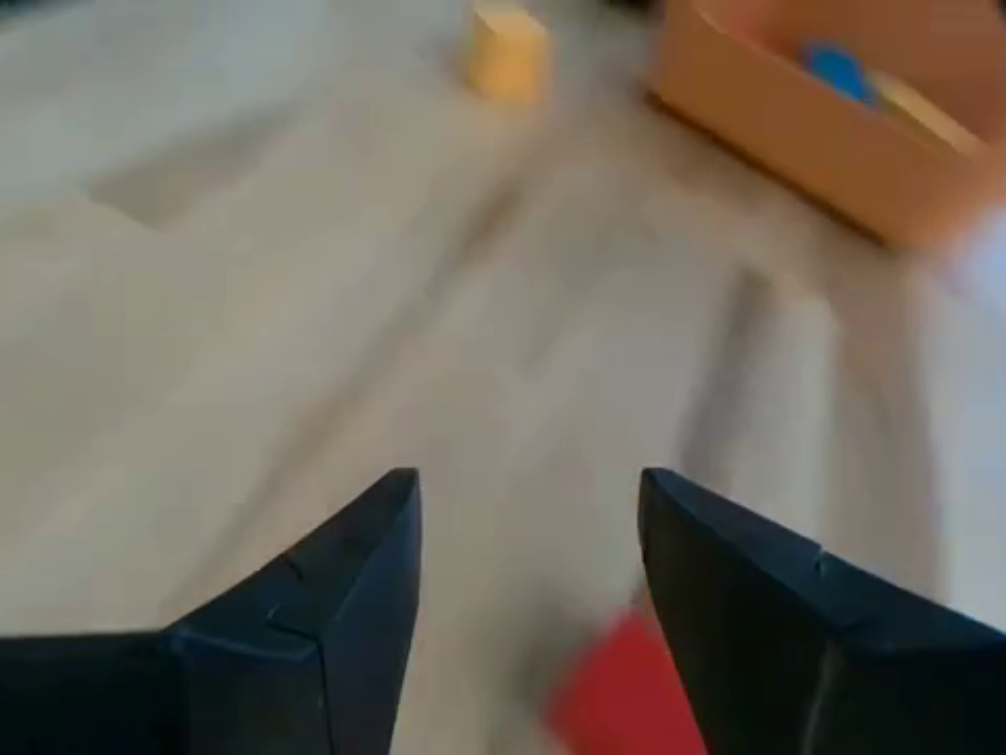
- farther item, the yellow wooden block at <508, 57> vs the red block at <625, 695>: The yellow wooden block
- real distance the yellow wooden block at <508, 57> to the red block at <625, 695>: 0.273 m
